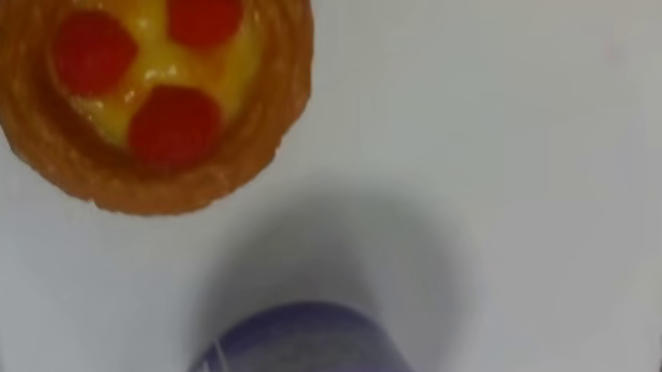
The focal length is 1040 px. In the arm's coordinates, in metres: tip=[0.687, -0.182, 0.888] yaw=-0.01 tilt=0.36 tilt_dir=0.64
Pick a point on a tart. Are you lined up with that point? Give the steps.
Tart: at (145, 49)
Where the gripper would land: (156, 131)
Error right in the image ≈ -0.001 m
Error up in the image ≈ 0.018 m
Image right, in the arm's axes = (cos(yaw), sin(yaw)) = (cos(-0.01), sin(-0.01)) = (1.000, -0.010)
Image up, in the arm's axes = (-sin(yaw), cos(yaw)) = (0.010, 1.000)
Move = error right × image right + error up × image up = -0.001 × (1.000, -0.010) + 0.018 × (0.010, 1.000) = (-0.001, 0.018) m
Target = tip + move = (0.687, -0.182) + (-0.001, 0.018) = (0.686, -0.164) m
Length of the move = √((-0.001)² + 0.018²) = 0.018 m
Lined up (within 0.02 m)? 0.018 < 0.02, so yes
